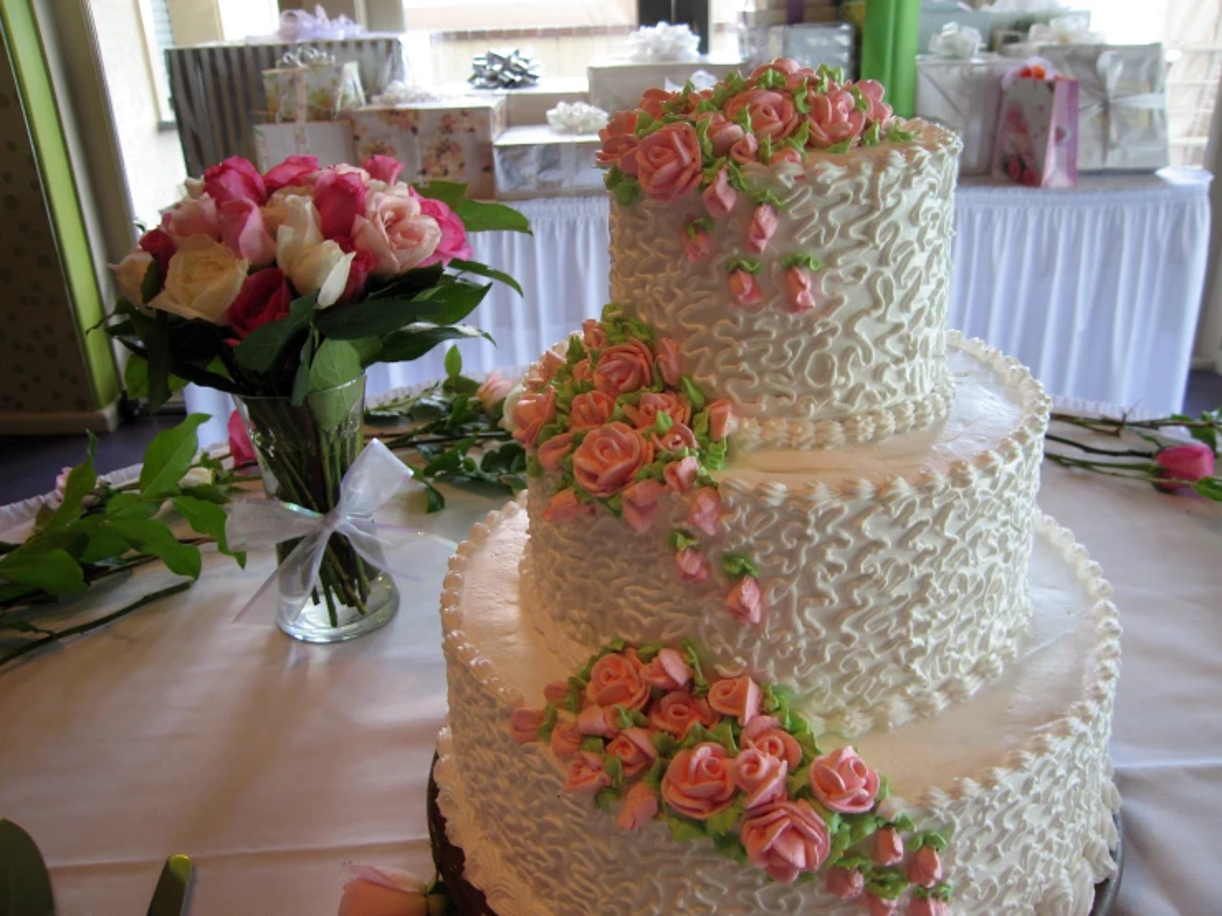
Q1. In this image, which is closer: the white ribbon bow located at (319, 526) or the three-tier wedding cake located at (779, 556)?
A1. The three-tier wedding cake

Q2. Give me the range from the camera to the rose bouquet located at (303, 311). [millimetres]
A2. 916 millimetres

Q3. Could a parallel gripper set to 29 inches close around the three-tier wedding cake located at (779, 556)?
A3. Yep

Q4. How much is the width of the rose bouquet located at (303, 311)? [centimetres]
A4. 24.5 centimetres

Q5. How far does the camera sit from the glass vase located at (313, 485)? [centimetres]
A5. 104.7 centimetres

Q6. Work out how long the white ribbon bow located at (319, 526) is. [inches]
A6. 6.0 inches

